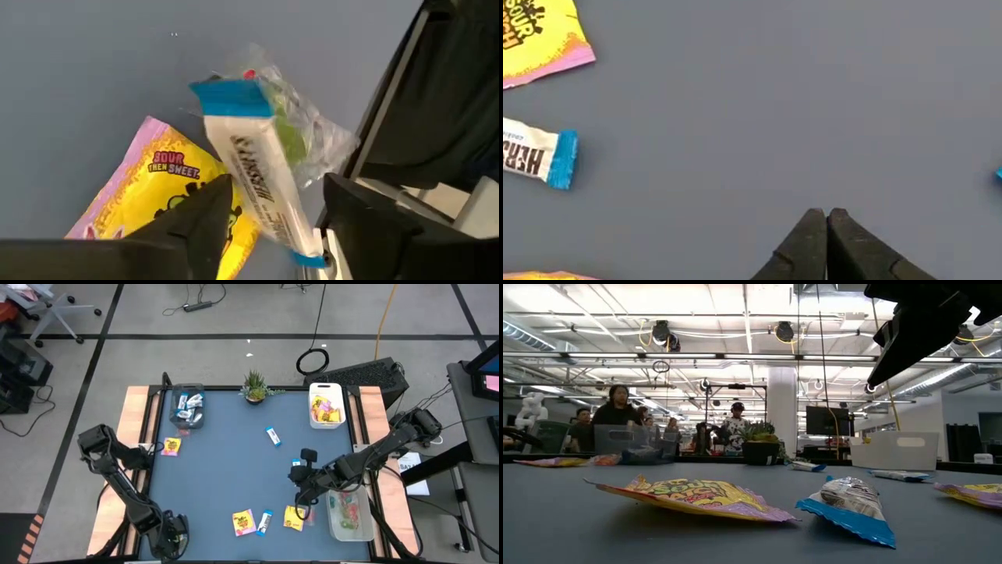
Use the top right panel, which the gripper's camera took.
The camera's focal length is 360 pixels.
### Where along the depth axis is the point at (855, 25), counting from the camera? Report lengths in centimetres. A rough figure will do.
about 28 cm

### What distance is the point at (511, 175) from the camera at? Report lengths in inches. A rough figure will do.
about 9 in

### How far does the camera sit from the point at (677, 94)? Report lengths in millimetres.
about 245 mm

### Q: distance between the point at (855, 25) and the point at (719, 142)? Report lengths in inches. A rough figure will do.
about 6 in

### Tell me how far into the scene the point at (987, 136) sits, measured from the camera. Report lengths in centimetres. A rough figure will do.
about 24 cm

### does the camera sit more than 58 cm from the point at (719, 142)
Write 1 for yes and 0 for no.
0

